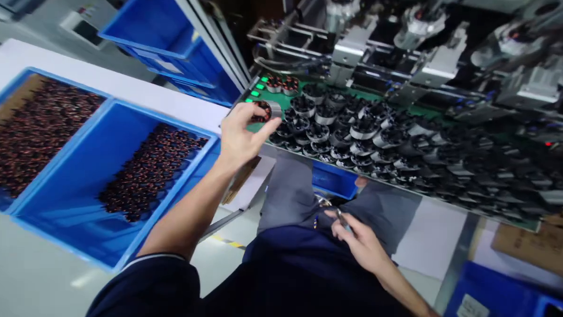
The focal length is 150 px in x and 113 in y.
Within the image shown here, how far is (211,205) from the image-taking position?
0.297 m

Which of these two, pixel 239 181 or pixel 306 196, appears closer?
pixel 306 196

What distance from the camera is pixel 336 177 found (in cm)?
112.6

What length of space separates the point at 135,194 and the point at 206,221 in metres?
0.427

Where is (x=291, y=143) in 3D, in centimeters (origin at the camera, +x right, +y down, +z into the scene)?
(2.9, -5.2, 39.3)

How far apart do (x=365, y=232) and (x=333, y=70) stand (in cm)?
49.6

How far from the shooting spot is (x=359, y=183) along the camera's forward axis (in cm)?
92.7

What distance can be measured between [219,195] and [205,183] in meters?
0.042

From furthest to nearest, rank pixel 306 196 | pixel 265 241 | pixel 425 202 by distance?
pixel 425 202, pixel 306 196, pixel 265 241

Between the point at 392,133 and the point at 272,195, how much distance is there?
373 mm

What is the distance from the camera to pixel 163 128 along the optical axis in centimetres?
57.7

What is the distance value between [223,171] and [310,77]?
1.543 ft

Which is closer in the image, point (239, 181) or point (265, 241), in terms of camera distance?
point (265, 241)

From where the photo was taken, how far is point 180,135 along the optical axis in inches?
22.07

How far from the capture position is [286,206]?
42.9 centimetres

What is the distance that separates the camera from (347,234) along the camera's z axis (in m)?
0.283

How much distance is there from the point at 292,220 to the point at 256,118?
381mm

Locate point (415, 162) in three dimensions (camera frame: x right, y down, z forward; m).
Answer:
(0.277, 0.011, 0.283)

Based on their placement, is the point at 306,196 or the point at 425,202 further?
the point at 425,202

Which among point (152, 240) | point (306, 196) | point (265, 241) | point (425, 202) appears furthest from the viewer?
point (425, 202)

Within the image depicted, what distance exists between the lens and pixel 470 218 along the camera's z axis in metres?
0.453

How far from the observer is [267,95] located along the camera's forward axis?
47.1 cm

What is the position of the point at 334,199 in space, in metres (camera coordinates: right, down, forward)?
(0.403, 0.413, 1.085)
